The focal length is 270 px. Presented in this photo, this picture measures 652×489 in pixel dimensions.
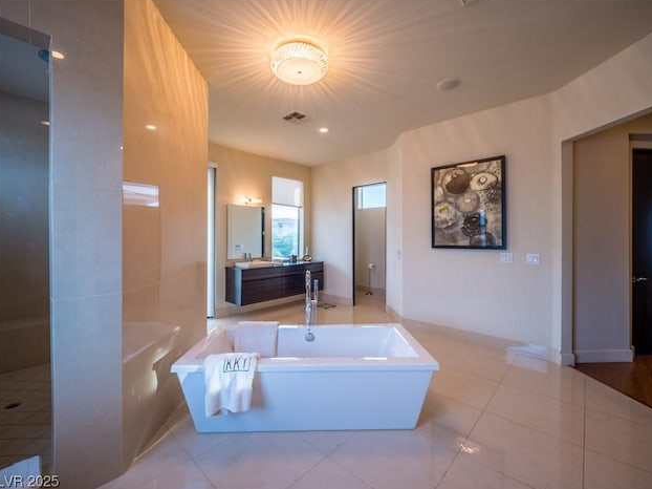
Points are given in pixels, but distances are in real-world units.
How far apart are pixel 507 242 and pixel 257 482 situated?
11.0 ft

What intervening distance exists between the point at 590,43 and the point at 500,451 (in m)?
3.17

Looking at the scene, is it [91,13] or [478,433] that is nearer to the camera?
[91,13]

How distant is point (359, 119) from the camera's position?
11.8 ft

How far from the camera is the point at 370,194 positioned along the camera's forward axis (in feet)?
23.2

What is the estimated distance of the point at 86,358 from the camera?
1431 mm

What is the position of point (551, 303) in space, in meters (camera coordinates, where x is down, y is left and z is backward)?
(0.66, -2.50, -2.93)

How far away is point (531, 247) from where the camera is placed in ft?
9.95

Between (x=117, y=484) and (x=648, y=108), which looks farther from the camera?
(x=648, y=108)

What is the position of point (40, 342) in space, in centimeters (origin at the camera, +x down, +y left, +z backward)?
(97, 283, -266)

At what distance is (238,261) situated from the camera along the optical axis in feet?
16.2

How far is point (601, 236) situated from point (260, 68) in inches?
155

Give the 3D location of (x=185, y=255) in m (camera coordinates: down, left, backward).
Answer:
(0.09, 1.20, -2.28)

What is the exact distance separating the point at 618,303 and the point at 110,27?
494 cm

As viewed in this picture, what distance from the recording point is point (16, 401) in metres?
2.16

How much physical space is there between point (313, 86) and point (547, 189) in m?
2.80

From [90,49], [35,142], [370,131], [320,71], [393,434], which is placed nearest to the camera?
[90,49]

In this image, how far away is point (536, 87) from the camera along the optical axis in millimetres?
2791

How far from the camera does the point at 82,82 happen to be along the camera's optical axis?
141 cm

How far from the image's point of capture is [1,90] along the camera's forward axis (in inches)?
98.3

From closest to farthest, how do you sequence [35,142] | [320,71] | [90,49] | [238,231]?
1. [90,49]
2. [320,71]
3. [35,142]
4. [238,231]

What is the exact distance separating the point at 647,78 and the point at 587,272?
6.02 ft

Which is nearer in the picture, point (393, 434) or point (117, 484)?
point (117, 484)
